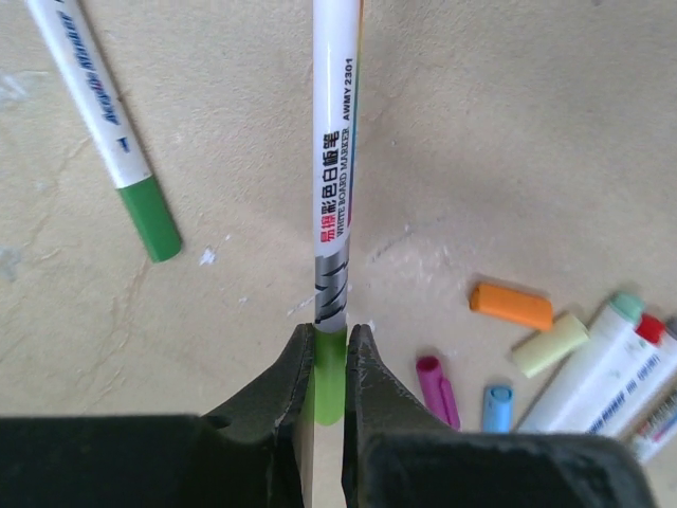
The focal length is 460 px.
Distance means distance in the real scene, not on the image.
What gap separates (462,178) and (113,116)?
0.117m

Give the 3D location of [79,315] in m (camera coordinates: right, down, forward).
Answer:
(-0.111, 0.027, 0.201)

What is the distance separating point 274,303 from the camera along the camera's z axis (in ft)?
0.619

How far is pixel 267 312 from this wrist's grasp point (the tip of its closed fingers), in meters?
0.053

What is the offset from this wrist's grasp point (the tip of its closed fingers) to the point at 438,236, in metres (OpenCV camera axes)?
(0.037, -0.032, 0.020)

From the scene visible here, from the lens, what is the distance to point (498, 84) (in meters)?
0.142

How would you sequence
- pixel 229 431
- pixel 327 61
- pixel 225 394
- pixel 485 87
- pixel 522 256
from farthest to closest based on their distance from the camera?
pixel 225 394, pixel 522 256, pixel 485 87, pixel 327 61, pixel 229 431

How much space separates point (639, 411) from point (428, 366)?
10.3 cm

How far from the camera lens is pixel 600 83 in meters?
0.139

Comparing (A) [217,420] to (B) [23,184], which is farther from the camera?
(B) [23,184]

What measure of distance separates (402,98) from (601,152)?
2.76 inches

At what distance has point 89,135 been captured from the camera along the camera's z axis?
16.2cm

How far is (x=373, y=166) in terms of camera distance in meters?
0.158

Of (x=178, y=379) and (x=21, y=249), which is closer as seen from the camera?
(x=21, y=249)

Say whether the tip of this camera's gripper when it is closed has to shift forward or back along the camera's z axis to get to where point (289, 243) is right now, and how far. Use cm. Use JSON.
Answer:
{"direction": "forward", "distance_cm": 2.7}

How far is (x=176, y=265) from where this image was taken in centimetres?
18.4

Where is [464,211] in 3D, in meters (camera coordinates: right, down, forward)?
(0.046, -0.016, 0.163)

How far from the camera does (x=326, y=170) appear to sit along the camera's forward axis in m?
0.106

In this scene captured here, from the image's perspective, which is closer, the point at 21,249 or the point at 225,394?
the point at 21,249

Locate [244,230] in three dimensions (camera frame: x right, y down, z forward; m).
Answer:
(-0.035, -0.009, 0.174)

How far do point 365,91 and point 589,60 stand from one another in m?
0.070

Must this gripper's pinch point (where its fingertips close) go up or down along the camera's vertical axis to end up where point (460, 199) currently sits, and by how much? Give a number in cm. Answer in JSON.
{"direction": "up", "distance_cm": 4.5}

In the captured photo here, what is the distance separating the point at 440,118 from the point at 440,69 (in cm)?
1.5

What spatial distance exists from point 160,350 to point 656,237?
0.208 metres

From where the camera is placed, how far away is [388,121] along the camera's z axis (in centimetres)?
15.1

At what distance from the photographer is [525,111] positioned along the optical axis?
0.477 ft

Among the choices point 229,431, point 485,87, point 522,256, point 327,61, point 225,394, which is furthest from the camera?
point 225,394
